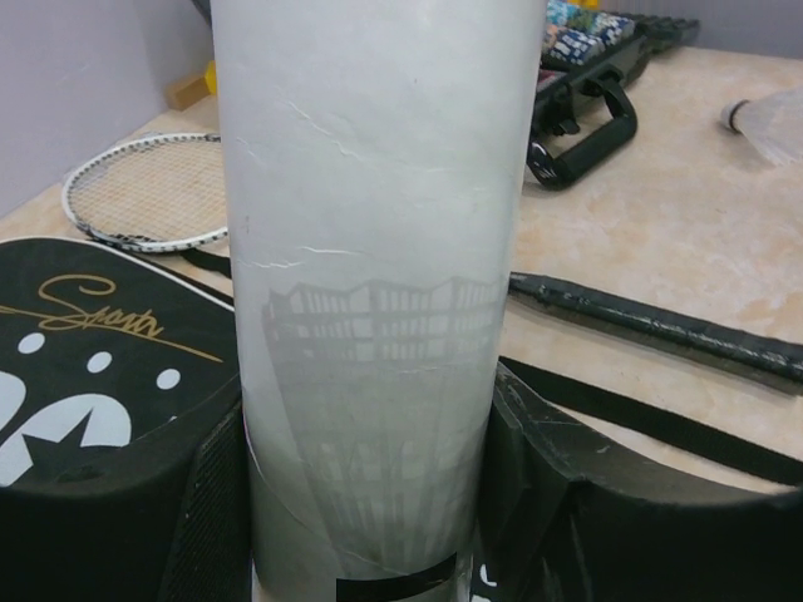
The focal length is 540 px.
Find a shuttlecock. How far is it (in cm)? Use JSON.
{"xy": [786, 119], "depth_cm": 44.6}
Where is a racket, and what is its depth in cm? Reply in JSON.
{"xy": [142, 200], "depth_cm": 55.1}
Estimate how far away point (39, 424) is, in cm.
36.5
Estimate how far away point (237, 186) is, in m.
0.087
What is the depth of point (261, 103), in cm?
7.9
